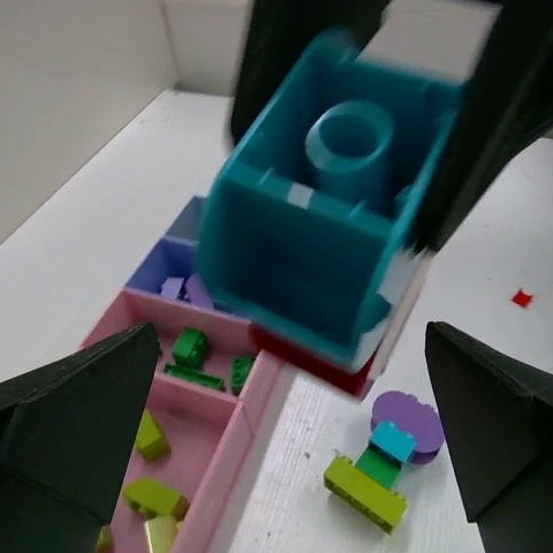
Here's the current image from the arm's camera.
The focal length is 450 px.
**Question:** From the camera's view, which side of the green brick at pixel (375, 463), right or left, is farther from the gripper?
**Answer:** Right

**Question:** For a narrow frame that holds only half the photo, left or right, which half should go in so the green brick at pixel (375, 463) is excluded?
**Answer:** Left

